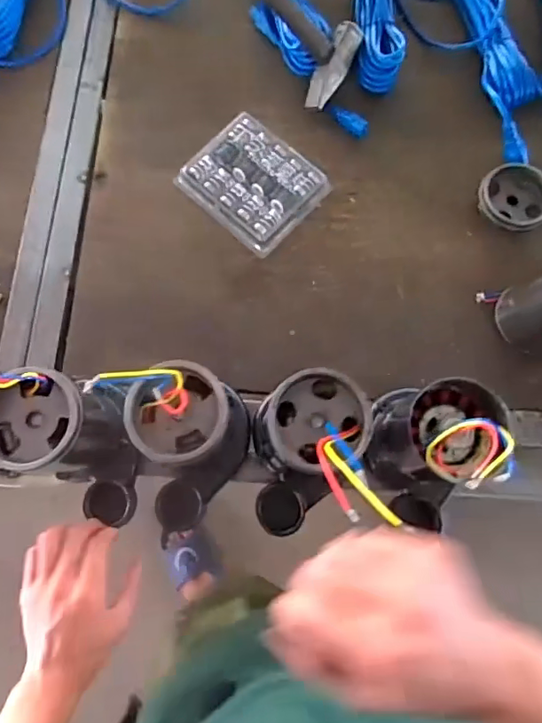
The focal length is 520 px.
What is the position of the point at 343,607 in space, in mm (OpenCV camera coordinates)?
(39, 132, 293)

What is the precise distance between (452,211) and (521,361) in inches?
8.66

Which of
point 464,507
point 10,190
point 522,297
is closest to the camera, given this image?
point 522,297

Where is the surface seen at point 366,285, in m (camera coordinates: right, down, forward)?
(0.125, -0.102, 0.682)

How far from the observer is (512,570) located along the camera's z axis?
1.51 metres

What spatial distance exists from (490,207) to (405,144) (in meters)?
0.16

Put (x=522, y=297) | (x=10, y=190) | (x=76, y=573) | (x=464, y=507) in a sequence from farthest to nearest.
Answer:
(x=464, y=507), (x=10, y=190), (x=522, y=297), (x=76, y=573)

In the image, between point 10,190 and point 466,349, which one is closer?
point 466,349

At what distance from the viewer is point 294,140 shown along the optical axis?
720 mm

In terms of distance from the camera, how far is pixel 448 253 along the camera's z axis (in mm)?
695

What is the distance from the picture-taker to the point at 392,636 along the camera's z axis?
28.9 centimetres

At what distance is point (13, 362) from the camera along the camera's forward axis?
638 millimetres

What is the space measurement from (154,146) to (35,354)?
13.29 inches

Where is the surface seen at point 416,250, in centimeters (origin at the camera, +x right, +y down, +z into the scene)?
(19.4, -15.1, 69.3)

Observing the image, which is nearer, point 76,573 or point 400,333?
point 76,573

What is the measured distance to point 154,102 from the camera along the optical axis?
28.36 inches

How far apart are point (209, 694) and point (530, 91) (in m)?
0.80

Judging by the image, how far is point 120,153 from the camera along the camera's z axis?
2.330ft

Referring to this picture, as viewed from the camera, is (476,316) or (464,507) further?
(464,507)

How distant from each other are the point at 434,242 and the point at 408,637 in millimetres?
530

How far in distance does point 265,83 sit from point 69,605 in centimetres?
69.8

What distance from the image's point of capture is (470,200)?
0.71 meters

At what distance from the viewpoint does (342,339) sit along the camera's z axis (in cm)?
66.7
